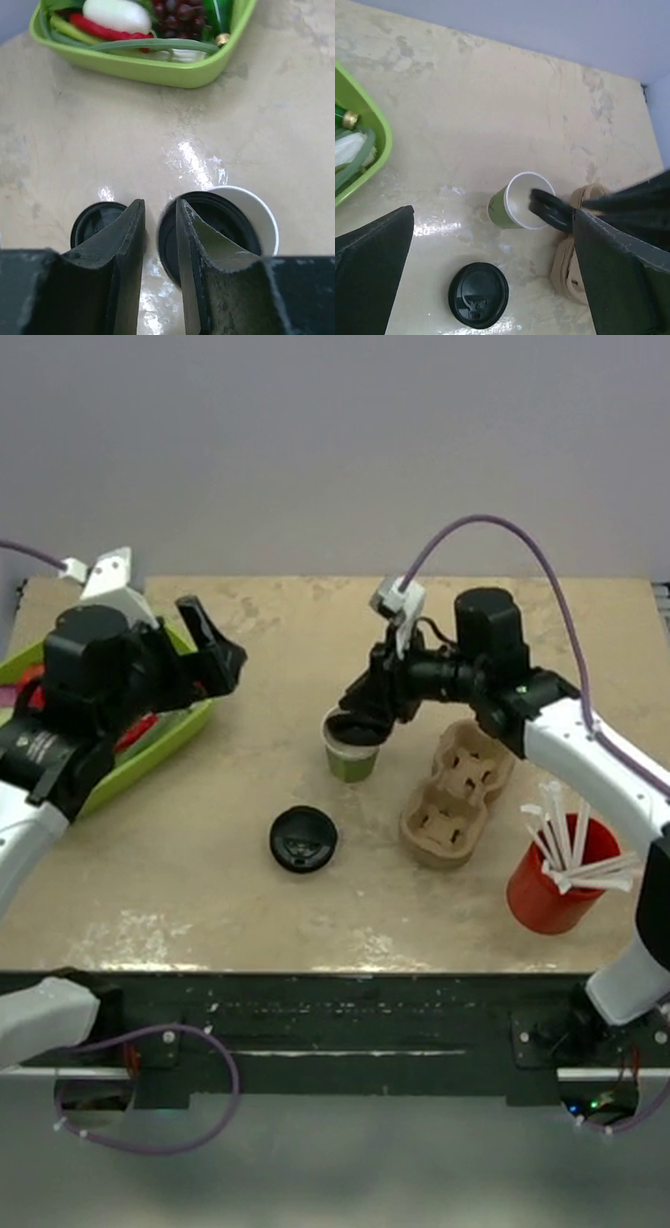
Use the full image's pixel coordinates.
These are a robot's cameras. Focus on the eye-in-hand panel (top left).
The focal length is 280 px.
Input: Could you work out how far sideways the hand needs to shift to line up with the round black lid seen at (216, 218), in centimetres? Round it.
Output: 4 cm right
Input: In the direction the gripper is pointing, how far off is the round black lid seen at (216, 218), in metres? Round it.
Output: 0.03 m
